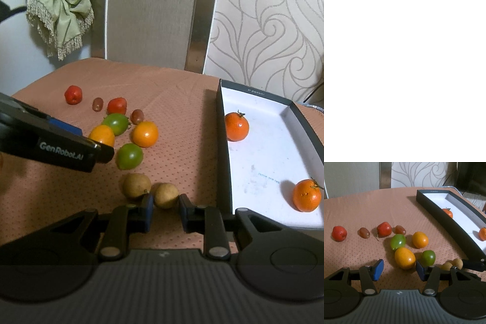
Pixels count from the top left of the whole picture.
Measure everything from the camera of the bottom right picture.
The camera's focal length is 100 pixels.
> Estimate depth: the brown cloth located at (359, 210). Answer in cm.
Approximately 27.3 centimetres.
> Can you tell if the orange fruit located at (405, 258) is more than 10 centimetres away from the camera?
yes
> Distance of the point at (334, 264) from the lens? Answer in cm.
Depth: 15.3 centimetres.
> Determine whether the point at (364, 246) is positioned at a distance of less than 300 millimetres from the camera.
yes
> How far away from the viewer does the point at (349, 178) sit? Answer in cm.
34.2 centimetres.
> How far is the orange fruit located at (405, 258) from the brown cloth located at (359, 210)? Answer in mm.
Roughly 219 millimetres in a straight line.
